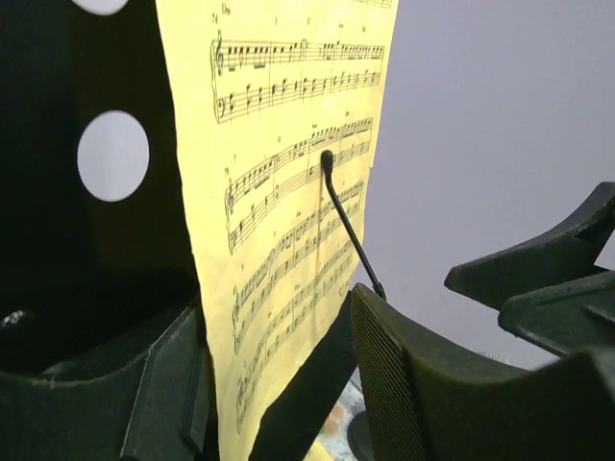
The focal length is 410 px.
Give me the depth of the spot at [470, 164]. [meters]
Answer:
Estimated at 0.660 m.
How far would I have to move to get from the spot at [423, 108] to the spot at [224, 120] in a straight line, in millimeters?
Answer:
Close to 626 mm.
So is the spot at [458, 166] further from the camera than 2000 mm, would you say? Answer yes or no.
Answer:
No
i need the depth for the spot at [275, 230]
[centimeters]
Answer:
I'd estimate 18.5 cm.
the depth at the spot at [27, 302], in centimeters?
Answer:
Roughly 8.9 cm from the viewpoint.
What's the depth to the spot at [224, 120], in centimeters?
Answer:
It's 12.9 cm away.
